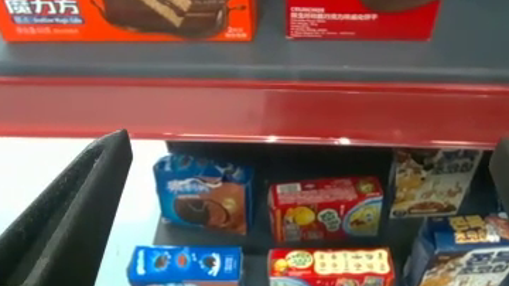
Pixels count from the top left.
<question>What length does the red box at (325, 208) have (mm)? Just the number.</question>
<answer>137</answer>
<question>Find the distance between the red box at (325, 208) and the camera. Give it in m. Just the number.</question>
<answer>0.583</answer>
